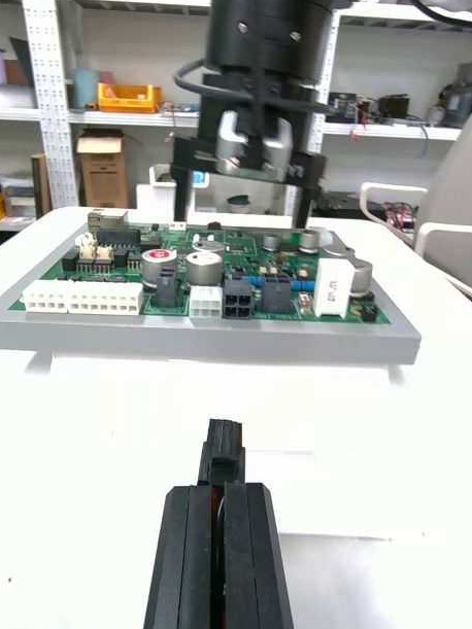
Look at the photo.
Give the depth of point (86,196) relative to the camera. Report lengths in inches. Approx. 89.6in.
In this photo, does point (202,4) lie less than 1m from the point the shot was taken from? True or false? False.
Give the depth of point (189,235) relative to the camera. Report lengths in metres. Approx. 0.279m.
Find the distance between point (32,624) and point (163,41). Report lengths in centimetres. Approx. 266.2cm.
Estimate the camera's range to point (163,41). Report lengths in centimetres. Approx. 223.4cm.
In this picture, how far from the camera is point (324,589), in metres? Approx. 0.228m.
